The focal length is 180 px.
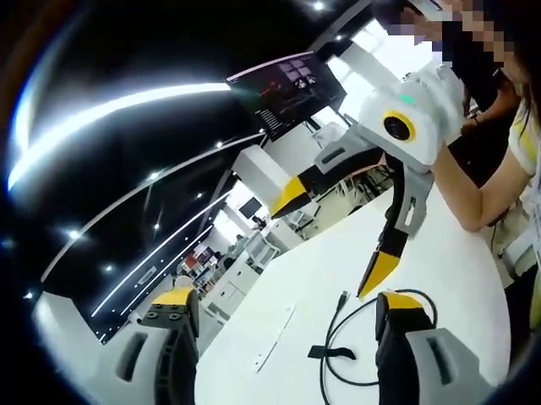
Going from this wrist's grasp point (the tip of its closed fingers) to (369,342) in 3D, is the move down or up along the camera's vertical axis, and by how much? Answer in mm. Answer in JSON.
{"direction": "down", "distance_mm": 207}

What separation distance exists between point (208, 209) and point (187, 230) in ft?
3.483

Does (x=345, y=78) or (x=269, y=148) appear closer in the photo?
(x=345, y=78)

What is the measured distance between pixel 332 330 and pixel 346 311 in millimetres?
58

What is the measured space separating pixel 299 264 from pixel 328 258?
0.217 meters

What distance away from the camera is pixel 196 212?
16.962ft

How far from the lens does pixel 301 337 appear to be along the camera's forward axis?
1.324 ft

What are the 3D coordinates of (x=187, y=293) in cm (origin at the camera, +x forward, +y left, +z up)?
(9.1, 6.1, -5.3)

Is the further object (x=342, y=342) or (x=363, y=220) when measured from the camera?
(x=363, y=220)

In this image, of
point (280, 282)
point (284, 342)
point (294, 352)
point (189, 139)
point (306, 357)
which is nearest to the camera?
point (306, 357)

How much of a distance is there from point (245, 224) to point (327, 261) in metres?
4.724

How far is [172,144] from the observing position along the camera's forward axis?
2526mm

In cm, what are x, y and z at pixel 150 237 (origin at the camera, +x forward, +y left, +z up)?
(388.1, 367.5, -79.7)

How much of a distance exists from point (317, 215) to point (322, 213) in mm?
177

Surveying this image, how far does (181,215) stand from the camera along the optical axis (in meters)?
4.583

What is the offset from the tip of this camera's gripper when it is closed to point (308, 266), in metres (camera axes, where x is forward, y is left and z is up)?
(0.645, -0.114, -0.208)

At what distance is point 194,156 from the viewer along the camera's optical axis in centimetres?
324.1

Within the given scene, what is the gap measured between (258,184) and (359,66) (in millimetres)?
4129

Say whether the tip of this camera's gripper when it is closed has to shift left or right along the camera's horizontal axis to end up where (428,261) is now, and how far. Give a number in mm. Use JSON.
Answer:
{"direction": "right", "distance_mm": 306}

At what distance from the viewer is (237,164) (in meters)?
4.680

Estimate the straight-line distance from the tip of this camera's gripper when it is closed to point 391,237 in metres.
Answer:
0.102

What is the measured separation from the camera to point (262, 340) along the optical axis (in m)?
0.510

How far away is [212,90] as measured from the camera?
162.1 centimetres

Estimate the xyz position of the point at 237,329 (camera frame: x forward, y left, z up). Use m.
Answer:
(0.729, 0.233, -0.609)

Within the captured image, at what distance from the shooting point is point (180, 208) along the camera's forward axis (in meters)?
4.342

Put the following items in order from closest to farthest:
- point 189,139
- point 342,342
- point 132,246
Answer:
1. point 342,342
2. point 189,139
3. point 132,246
